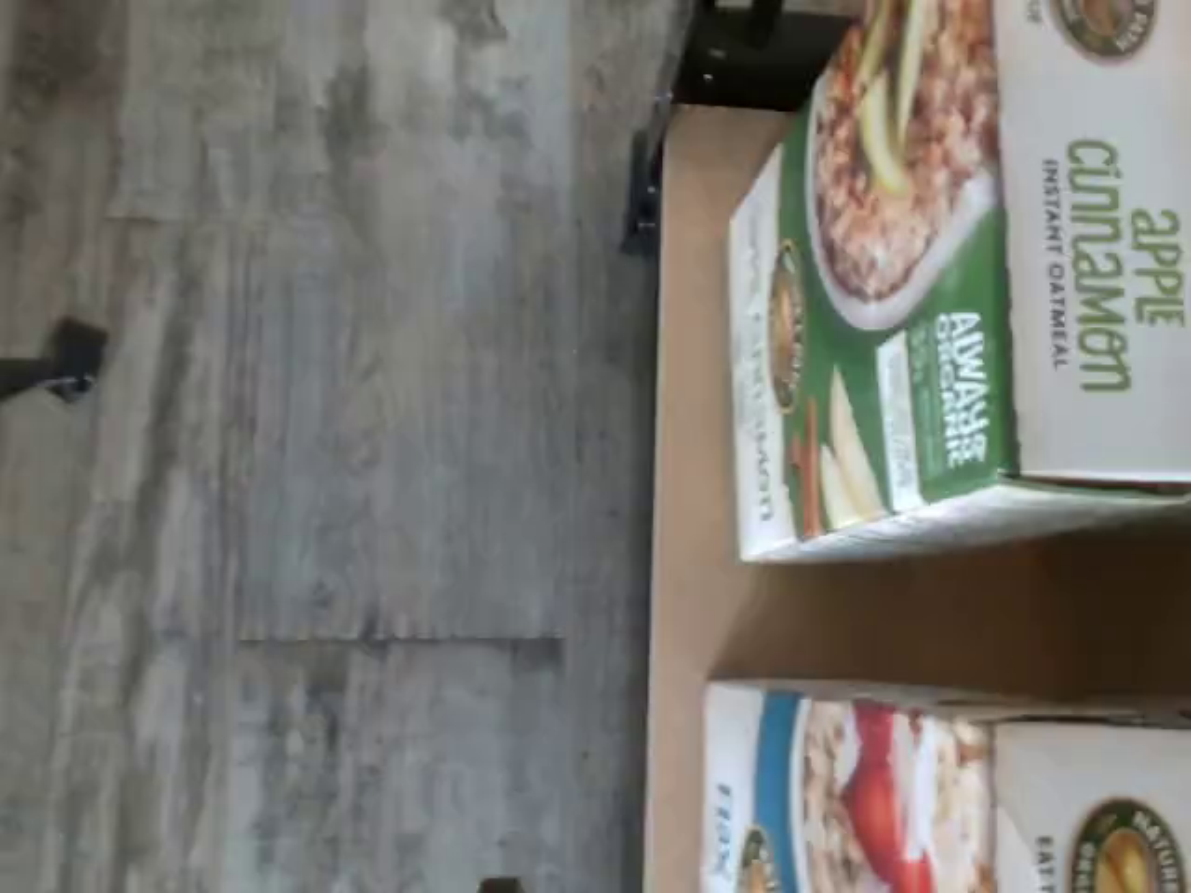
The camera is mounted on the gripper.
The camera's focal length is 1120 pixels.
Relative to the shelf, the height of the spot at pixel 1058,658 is 0 mm.
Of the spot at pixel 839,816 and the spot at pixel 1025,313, the spot at pixel 839,816 is lower.
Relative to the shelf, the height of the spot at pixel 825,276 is 122 mm.
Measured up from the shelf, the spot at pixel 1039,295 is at 202 mm.
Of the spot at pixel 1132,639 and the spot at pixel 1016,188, the spot at pixel 1016,188 is higher.
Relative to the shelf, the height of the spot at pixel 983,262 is 201 mm.
